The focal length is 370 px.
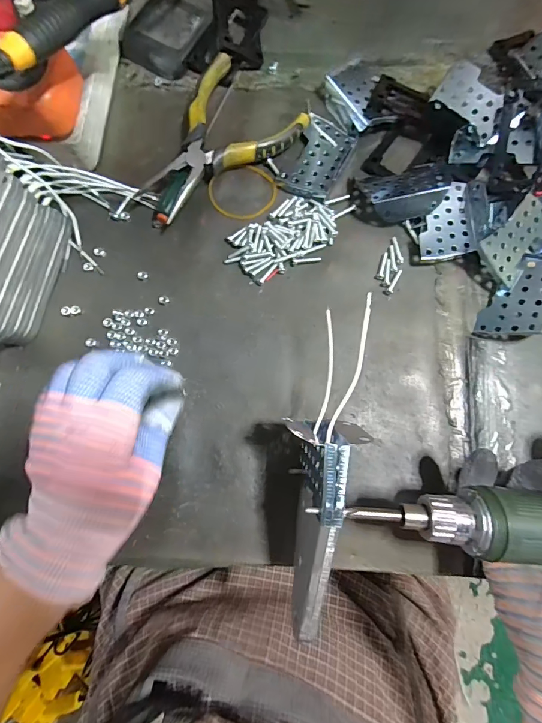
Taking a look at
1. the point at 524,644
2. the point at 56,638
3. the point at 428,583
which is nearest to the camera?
the point at 524,644

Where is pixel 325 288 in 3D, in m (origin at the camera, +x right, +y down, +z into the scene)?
(0.043, -0.059, 0.297)

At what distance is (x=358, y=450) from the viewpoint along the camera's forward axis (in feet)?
0.913

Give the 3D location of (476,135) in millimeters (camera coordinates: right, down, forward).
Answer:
(168, -184, 303)

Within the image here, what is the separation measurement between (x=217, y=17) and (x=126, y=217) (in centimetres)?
19.5

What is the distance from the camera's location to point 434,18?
1.132 ft

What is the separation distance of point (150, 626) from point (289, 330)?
0.962 ft

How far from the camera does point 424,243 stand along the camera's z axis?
0.293 meters

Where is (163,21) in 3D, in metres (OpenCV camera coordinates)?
(-0.098, -0.309, 0.337)

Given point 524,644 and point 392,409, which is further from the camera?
point 392,409

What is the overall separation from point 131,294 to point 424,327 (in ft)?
0.770

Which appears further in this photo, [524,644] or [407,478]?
[407,478]

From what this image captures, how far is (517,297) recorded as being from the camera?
0.937 ft

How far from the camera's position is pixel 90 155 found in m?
0.310

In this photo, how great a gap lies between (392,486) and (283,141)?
0.288 meters

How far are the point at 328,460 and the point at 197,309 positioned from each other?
0.528 feet

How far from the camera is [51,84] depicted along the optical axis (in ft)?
0.860

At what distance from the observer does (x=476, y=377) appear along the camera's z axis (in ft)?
0.933

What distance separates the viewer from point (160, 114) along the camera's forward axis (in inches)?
12.96

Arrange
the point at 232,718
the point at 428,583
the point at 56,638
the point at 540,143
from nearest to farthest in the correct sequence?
the point at 232,718
the point at 540,143
the point at 428,583
the point at 56,638

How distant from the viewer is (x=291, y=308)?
296 millimetres

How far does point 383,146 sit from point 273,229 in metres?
0.125
